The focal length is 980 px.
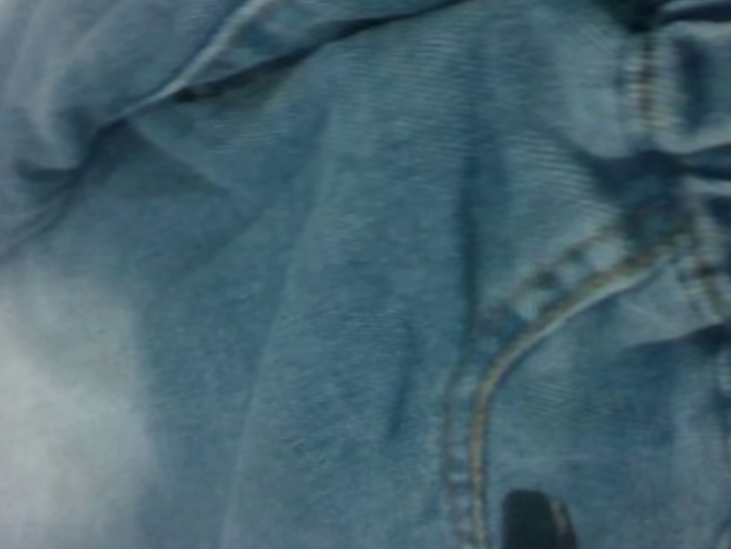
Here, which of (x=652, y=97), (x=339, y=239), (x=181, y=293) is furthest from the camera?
(x=181, y=293)

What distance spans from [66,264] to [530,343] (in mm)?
202

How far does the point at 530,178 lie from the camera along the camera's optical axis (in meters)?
0.158

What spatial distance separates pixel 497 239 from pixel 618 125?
0.030m

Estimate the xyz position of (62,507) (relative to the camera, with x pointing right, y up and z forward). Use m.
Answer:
(-0.105, -0.081, 0.347)

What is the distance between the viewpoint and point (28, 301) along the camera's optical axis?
13.71 inches

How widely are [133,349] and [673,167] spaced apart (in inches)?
7.79

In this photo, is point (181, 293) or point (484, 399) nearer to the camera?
point (484, 399)

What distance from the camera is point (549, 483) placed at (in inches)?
6.71

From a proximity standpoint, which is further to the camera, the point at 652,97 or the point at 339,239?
the point at 339,239

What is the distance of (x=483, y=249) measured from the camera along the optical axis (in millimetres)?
168

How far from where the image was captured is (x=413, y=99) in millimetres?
174

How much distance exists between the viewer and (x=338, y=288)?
7.77 inches

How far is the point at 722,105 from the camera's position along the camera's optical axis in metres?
0.135

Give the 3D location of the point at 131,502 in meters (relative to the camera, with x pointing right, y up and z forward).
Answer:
(-0.072, -0.070, 0.307)

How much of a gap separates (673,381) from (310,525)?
0.321ft

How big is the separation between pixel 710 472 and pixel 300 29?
0.111 m

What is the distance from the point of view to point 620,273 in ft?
0.484

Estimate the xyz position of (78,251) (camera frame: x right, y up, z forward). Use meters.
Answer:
(-0.090, 0.007, 0.317)

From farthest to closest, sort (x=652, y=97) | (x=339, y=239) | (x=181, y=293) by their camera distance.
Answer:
(x=181, y=293), (x=339, y=239), (x=652, y=97)

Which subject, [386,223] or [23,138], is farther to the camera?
[23,138]

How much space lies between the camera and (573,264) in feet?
0.503

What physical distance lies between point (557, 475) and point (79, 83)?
0.502 feet
